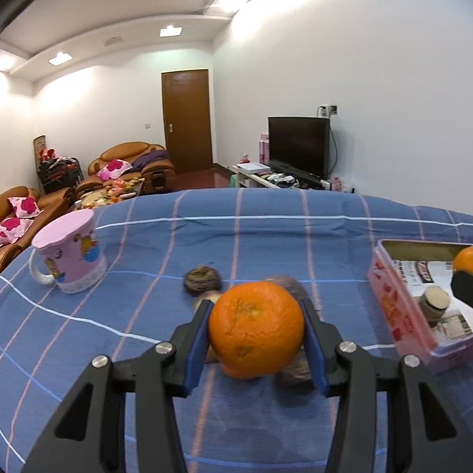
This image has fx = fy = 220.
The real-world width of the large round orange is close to 1.7 in.
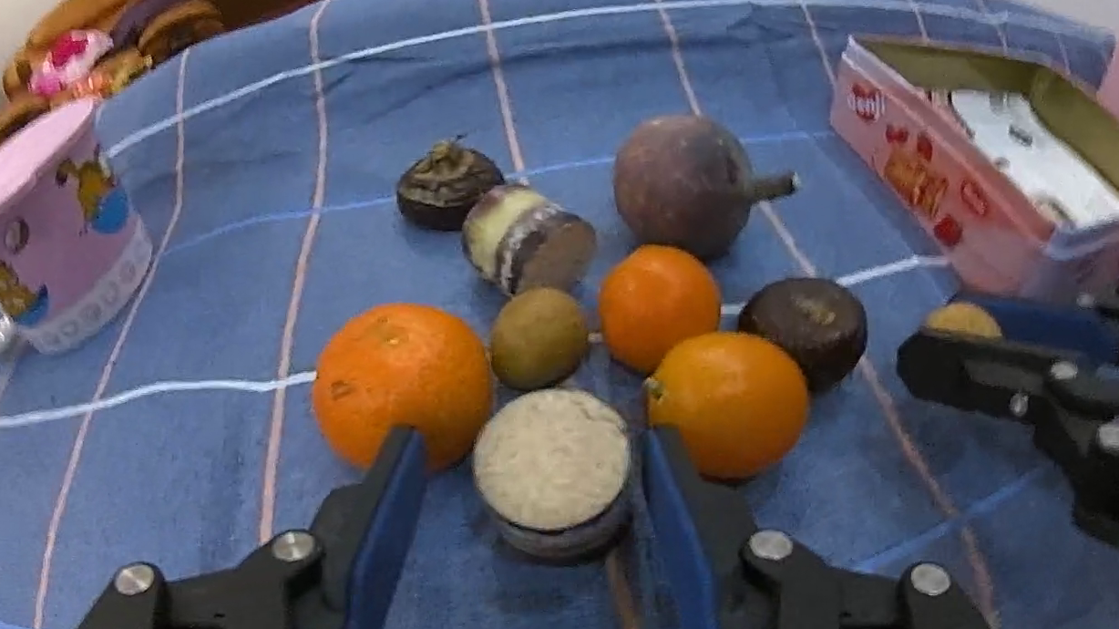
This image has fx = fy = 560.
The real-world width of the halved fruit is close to 1.3 in.
